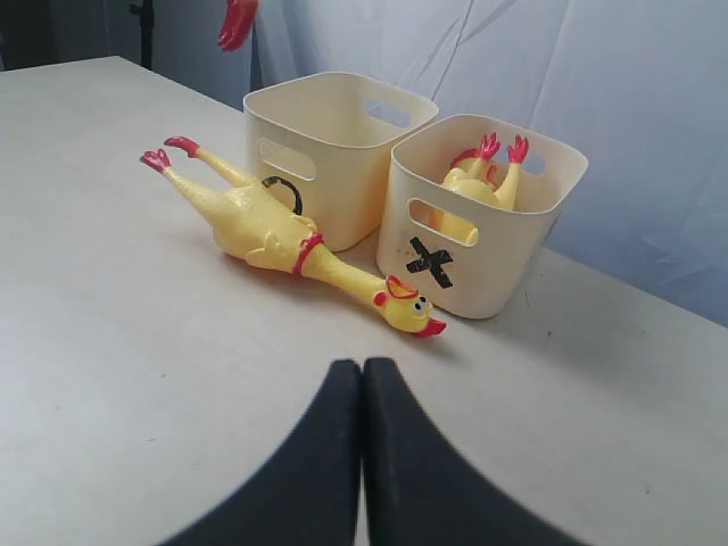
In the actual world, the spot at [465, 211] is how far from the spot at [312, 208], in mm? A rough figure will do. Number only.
183
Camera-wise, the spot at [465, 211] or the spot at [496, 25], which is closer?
spot at [465, 211]
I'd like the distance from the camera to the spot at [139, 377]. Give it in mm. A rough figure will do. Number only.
467
